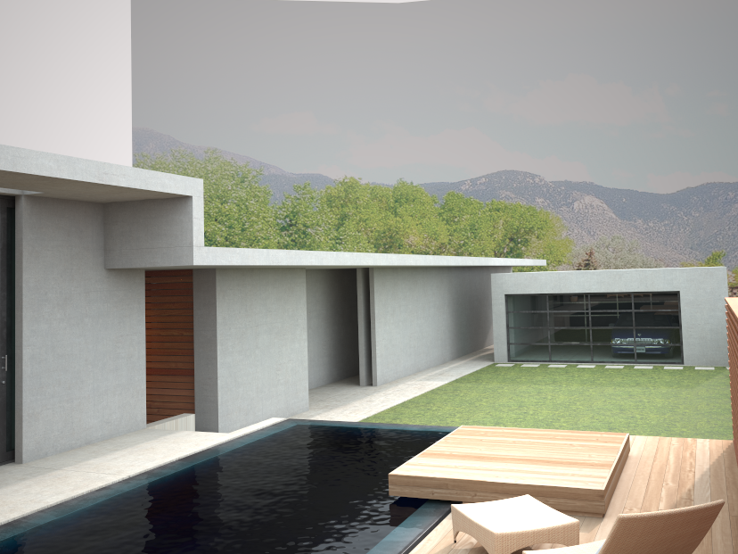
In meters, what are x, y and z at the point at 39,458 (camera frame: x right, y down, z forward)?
(-4.08, 2.24, 9.96)

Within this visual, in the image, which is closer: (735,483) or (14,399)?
(735,483)

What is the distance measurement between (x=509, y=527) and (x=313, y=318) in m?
14.4

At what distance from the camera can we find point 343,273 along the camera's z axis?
2185 centimetres

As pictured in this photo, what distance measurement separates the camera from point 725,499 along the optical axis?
7.38m

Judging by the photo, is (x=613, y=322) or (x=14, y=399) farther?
(x=613, y=322)

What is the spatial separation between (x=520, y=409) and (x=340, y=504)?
30.0 feet

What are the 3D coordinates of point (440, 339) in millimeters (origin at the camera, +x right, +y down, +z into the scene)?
(2249, 1943, 24870)

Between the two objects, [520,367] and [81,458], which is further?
[520,367]

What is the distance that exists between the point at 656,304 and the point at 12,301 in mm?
18504

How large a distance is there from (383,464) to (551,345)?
16.2 meters

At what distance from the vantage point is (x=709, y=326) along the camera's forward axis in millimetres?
22483

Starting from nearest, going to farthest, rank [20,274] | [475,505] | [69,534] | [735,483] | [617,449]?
1. [475,505]
2. [69,534]
3. [735,483]
4. [617,449]
5. [20,274]

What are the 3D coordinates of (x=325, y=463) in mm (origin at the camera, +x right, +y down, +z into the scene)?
(-500, 2149, 9297)

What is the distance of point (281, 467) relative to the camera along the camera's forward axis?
9.15 metres

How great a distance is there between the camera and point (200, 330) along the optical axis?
1369 cm

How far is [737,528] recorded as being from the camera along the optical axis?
657cm

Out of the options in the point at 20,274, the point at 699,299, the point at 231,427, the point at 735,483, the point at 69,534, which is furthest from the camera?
the point at 699,299

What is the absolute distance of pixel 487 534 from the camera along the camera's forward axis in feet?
19.2

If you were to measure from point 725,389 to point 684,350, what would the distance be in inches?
191

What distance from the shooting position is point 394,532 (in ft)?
22.2

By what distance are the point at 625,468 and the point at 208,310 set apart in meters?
7.60

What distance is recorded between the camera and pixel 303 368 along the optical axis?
53.9 ft
